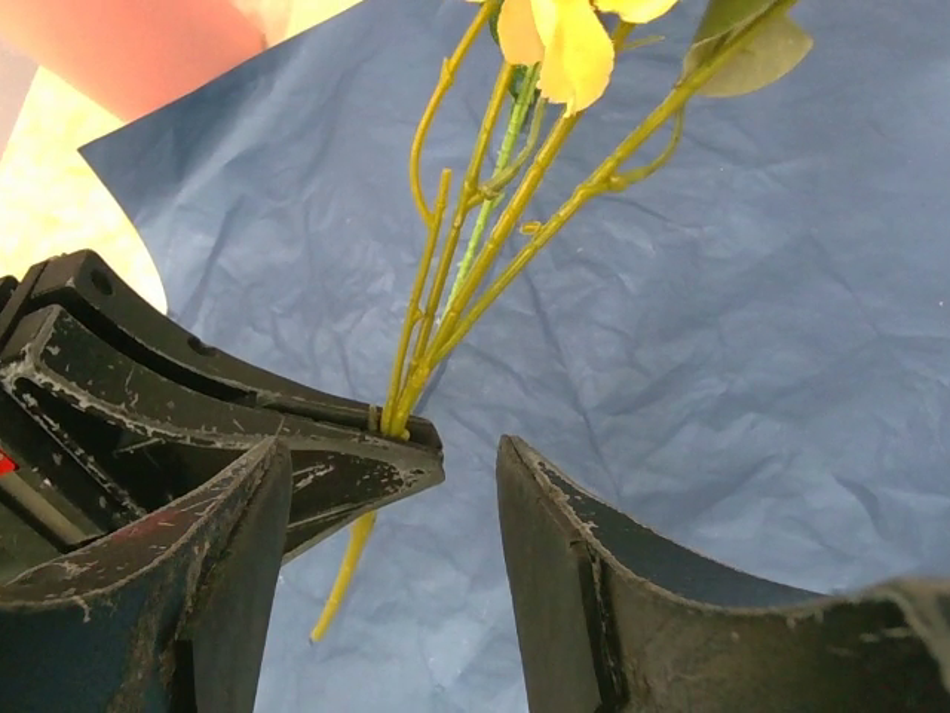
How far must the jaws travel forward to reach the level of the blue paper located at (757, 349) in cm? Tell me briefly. 10.9cm or so.
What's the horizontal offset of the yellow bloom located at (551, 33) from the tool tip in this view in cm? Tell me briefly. Estimate: 3.1cm right.
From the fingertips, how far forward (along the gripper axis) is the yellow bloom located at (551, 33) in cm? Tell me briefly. Approximately 4.6cm.
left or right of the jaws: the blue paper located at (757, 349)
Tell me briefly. Right.
